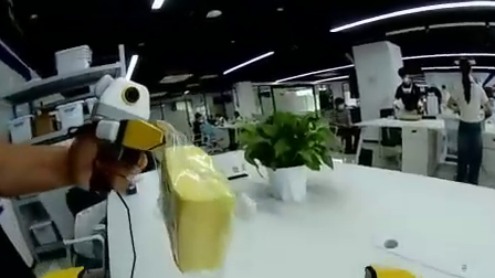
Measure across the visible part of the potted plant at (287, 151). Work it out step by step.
Actual size ≈ 25.9 cm
Edge pixels: (266, 168), (324, 123)
Size in pixels = √((324 − 266)² + (168 − 123)²) = 73 px
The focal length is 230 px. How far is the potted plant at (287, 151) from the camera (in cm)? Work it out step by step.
Distance = focal length × actual size / size in pixels = 230 × 25.9 / 73 = 81.6 cm
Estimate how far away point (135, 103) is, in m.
0.286
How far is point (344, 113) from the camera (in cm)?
476.1
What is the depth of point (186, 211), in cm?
13.7
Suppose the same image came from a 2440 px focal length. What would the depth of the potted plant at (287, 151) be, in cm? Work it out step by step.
Distance = focal length × actual size / size in pixels = 2440 × 25.9 / 73 = 865.7 cm
